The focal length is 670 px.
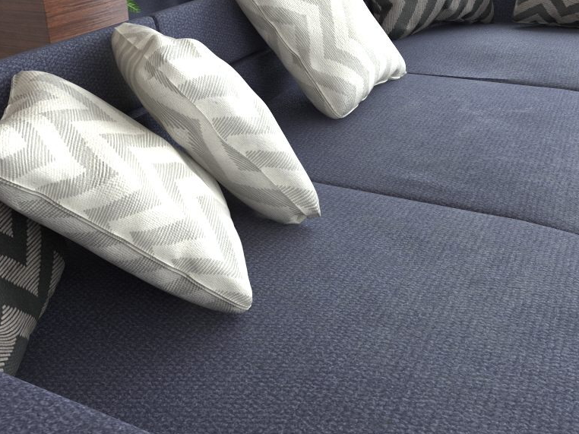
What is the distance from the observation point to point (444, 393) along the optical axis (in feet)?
2.59

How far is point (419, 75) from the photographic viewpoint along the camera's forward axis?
1984mm

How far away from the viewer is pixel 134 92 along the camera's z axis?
1.07 metres

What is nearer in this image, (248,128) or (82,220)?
(82,220)

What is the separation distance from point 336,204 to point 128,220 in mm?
511

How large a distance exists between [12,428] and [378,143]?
112 cm

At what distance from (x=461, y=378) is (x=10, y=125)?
1.99 ft

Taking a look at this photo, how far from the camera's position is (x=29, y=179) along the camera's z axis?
74 cm

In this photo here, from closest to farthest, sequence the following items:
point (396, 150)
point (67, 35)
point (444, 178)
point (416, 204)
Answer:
point (416, 204) < point (444, 178) < point (396, 150) < point (67, 35)

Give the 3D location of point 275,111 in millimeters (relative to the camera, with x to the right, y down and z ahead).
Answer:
(-36, -273, 1718)

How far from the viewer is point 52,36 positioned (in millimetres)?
2359

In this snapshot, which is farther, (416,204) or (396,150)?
(396,150)

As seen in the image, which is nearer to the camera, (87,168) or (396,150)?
(87,168)

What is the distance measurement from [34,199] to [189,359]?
0.88ft

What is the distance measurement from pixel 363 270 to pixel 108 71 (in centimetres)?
62

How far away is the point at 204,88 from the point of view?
992mm

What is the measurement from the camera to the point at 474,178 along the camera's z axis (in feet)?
4.36

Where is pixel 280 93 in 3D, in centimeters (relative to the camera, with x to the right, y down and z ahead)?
(-2, -35, 186)

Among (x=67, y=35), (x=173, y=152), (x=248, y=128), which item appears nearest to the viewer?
(x=173, y=152)

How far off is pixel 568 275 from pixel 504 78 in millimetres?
1061

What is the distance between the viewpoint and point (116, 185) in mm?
808

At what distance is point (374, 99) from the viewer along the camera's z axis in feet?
5.66

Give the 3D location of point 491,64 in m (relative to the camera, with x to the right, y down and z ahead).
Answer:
(0.62, -0.47, 2.06)
